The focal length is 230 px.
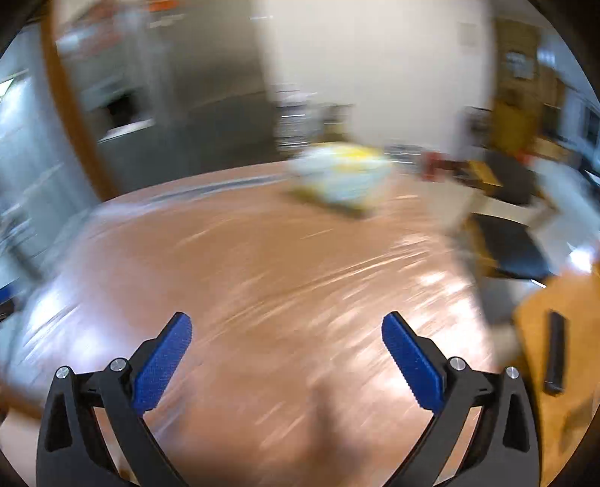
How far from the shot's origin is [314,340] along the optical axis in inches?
7.20

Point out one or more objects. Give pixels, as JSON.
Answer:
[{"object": "flat black bar", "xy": [556, 353]}]

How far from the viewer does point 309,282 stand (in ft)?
0.74

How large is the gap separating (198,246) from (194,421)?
0.680 ft

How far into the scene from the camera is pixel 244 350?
18.1 centimetres

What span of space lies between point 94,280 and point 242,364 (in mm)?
289

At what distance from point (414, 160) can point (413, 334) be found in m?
2.00

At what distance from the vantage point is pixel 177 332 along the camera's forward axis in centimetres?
9.3

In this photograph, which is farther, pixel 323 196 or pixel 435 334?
pixel 323 196

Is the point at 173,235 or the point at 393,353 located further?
the point at 173,235

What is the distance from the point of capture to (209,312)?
8.26 inches

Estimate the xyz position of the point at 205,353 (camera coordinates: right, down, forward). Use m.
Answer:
(-0.085, 0.098, 0.180)

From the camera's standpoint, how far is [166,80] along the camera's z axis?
0.62m

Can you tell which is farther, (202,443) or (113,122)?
(113,122)

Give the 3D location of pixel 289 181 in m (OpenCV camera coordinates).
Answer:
(-0.016, -0.097, 0.357)

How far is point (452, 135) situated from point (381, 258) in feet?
7.50

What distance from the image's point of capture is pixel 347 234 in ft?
0.87

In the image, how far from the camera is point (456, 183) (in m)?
1.76
